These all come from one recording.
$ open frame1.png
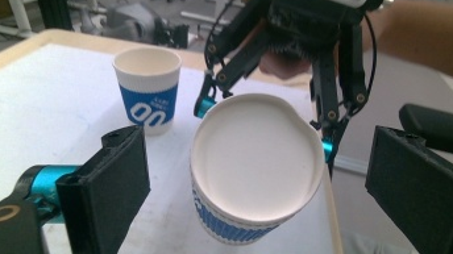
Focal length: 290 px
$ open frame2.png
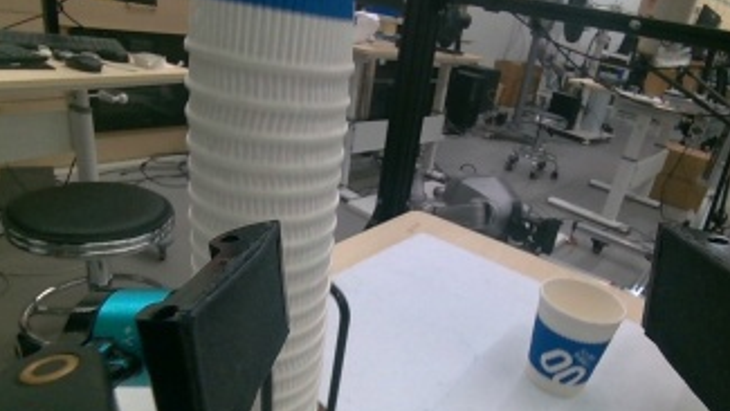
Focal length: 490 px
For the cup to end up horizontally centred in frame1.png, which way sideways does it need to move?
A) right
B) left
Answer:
A
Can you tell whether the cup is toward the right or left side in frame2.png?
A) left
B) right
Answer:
B
